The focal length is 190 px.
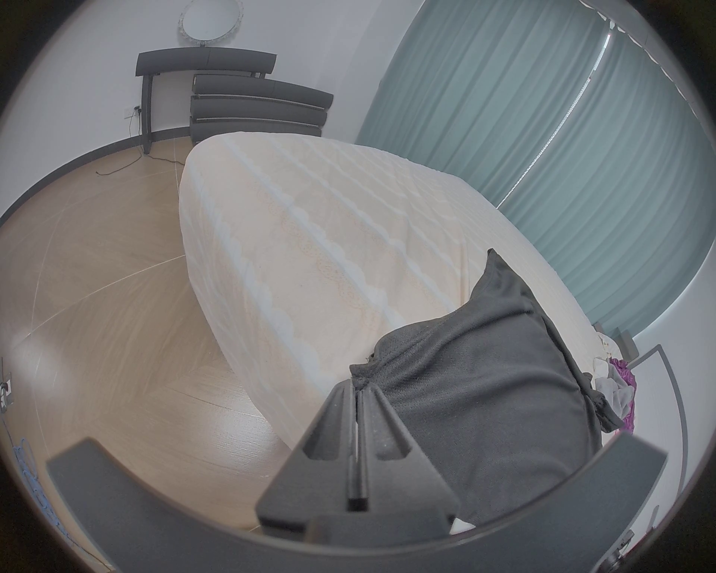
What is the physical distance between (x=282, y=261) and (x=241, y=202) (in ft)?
0.319

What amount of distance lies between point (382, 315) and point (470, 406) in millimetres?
102

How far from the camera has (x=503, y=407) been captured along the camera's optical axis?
0.424 feet

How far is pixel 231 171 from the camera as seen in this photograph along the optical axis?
202mm

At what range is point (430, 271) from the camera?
0.214 metres

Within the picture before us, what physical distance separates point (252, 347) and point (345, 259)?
118 mm

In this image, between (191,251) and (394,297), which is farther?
(191,251)

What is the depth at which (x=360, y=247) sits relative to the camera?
0.633 ft

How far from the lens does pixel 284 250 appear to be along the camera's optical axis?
160 mm

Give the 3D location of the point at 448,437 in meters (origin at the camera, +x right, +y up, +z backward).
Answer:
(0.063, -0.105, -0.105)

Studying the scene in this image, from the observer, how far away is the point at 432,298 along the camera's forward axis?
0.187 metres

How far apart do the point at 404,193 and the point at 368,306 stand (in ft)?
0.937

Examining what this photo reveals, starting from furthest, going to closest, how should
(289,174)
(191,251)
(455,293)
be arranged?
(191,251) > (289,174) > (455,293)

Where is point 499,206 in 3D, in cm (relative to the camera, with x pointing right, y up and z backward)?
(111.2, 63.0, -123.5)

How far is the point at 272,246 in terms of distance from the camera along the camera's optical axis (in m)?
0.159

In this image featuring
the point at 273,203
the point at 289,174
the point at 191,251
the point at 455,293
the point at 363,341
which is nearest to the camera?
the point at 363,341

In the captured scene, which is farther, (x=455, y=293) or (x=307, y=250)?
(x=455, y=293)

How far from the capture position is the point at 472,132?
1.130 m

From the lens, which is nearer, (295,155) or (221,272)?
(221,272)

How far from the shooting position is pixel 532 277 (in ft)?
1.428

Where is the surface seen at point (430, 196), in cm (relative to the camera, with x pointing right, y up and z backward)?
(17.1, 20.9, -41.0)

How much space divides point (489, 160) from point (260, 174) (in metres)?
1.690

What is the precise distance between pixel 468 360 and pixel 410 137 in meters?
2.014
